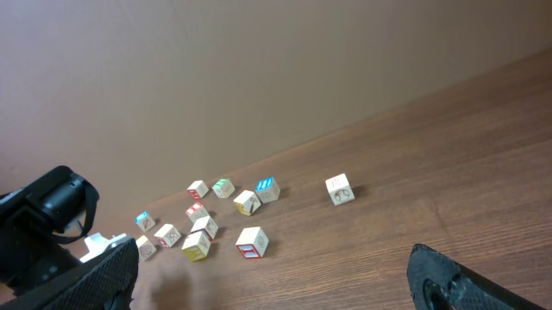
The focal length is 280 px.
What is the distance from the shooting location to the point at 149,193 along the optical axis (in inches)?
29.64

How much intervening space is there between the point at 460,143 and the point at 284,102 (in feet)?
1.10

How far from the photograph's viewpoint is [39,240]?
1.016 feet

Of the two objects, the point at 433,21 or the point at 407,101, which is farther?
the point at 407,101

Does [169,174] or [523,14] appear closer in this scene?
[523,14]

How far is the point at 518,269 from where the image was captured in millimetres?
225

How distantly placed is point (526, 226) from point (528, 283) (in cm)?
6.0

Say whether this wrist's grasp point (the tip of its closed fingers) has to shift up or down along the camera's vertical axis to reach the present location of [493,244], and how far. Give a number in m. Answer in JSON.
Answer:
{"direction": "down", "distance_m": 0.047}

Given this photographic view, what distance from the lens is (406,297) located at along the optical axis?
246 millimetres

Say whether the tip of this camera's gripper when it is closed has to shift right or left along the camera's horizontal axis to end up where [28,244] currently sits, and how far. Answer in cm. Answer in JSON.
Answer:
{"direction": "left", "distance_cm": 26.4}

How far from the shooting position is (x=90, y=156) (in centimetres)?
71.8

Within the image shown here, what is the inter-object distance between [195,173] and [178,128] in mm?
123

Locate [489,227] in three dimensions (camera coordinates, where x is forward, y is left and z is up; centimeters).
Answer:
(26.5, -20.7, -7.1)

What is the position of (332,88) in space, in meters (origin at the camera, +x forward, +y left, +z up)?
(0.578, -0.122, 0.137)

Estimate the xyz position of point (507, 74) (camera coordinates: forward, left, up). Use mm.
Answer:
(485, -411, 140)

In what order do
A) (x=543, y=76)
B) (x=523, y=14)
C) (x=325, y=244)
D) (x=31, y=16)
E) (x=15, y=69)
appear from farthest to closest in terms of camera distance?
(x=15, y=69) > (x=31, y=16) > (x=523, y=14) > (x=543, y=76) > (x=325, y=244)

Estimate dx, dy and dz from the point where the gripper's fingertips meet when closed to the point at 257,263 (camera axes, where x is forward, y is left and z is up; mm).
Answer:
(276, 21, -110)

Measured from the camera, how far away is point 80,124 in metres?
0.68

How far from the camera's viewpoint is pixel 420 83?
0.56m

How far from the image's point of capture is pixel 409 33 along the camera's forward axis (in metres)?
0.52

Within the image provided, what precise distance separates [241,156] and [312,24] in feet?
1.07

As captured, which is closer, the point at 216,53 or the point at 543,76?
the point at 543,76

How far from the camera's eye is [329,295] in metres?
0.28

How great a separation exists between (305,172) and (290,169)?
5.0cm

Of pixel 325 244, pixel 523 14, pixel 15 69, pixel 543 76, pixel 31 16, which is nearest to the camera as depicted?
pixel 325 244

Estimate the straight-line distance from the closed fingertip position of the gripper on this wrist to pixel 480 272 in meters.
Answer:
0.23

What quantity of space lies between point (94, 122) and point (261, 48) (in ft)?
1.46
